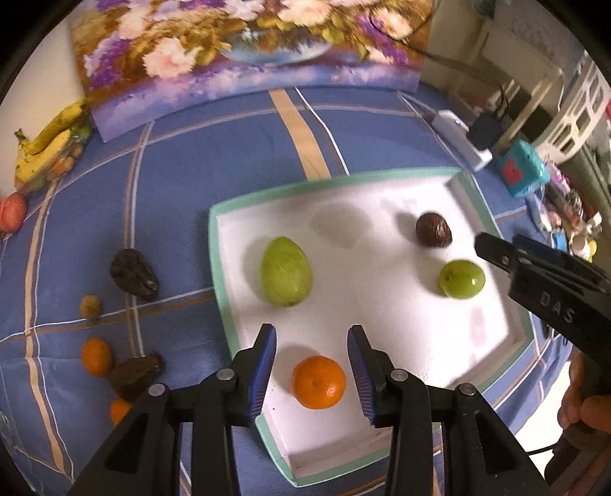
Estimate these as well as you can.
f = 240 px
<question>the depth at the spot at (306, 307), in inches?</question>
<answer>7.5 in</answer>
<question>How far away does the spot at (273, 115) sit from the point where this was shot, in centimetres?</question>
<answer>26.3 cm</answer>
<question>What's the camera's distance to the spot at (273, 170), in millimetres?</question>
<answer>229 mm</answer>
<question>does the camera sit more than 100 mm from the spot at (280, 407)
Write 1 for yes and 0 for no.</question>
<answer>1</answer>
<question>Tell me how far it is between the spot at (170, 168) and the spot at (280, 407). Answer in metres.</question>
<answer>0.273 m</answer>
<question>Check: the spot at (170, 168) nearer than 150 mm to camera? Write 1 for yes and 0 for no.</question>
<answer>0</answer>
